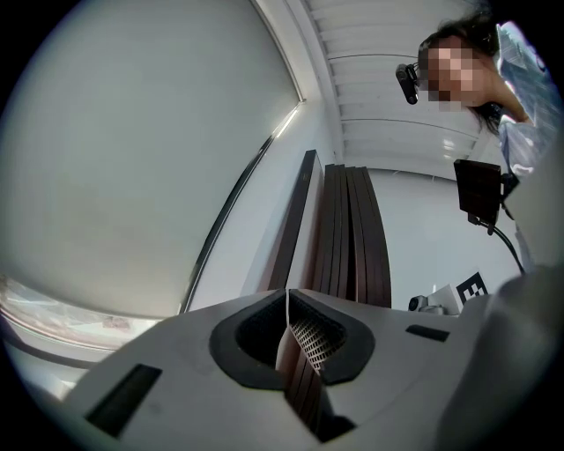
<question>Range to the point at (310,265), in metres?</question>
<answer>The camera is 0.588 metres from the point at (310,265).</answer>
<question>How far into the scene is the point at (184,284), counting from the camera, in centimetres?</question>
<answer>It's roughly 48.3 centimetres from the lens.</answer>
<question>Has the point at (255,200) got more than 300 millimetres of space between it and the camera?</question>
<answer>Yes</answer>
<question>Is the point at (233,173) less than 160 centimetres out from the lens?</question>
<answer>Yes</answer>
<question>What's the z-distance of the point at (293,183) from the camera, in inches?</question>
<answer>Depth: 24.9 inches.</answer>
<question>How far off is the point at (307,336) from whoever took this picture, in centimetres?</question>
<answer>Close to 8.0 centimetres.</answer>
